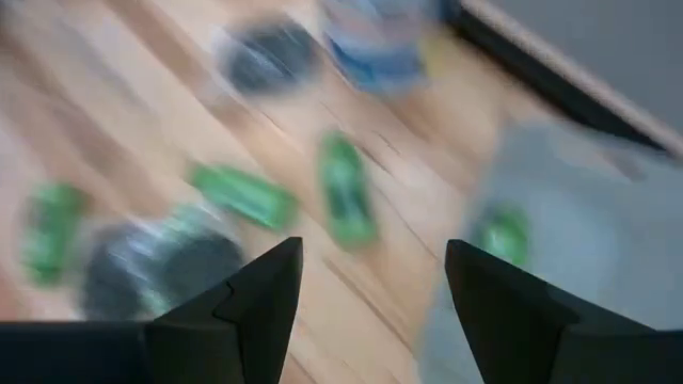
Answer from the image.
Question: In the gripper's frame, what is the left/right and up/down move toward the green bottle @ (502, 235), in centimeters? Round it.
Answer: right by 12; down by 7

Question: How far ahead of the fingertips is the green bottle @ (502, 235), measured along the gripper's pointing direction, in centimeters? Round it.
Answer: 15

